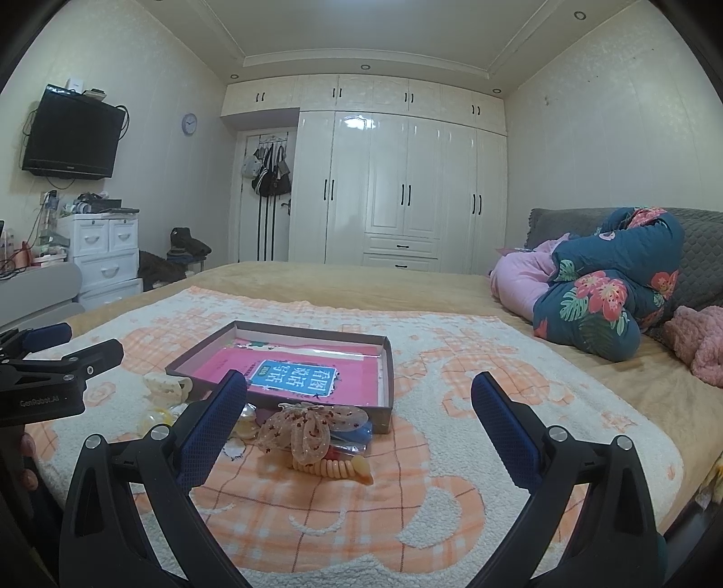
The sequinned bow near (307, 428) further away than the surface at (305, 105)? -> no
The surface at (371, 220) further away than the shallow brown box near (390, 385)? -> yes
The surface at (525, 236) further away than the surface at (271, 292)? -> yes
